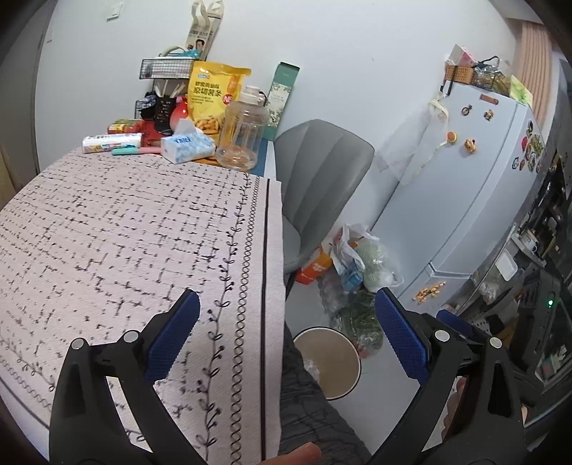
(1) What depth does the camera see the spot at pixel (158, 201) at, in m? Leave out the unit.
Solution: 0.38
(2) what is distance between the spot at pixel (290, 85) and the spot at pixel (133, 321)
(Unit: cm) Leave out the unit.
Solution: 92
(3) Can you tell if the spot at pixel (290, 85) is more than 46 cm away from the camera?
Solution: Yes
